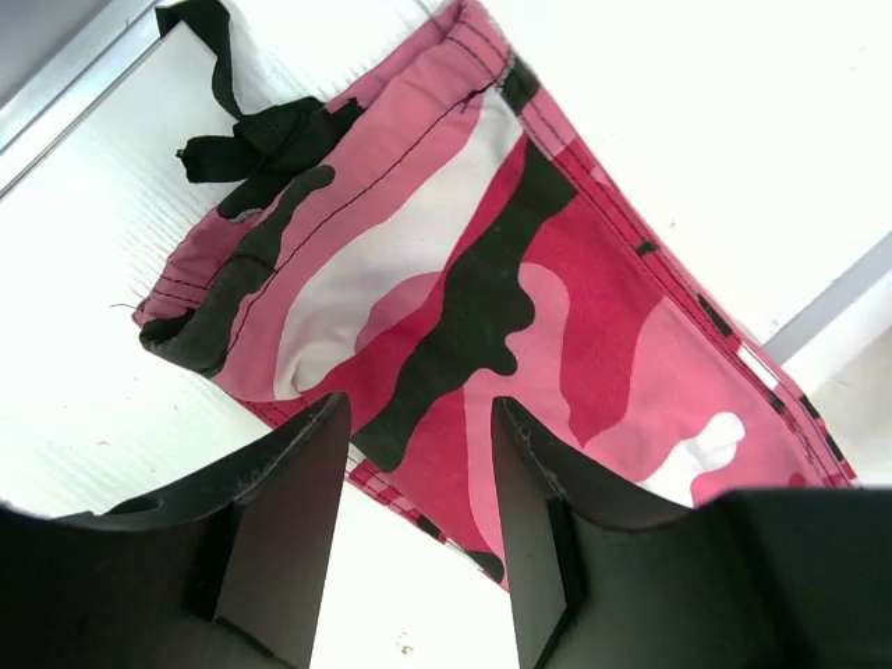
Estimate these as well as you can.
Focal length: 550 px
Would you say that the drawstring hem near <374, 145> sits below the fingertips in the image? No.
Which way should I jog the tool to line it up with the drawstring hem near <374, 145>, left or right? Left.
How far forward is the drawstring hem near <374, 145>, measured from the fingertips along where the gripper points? 0.112 m.
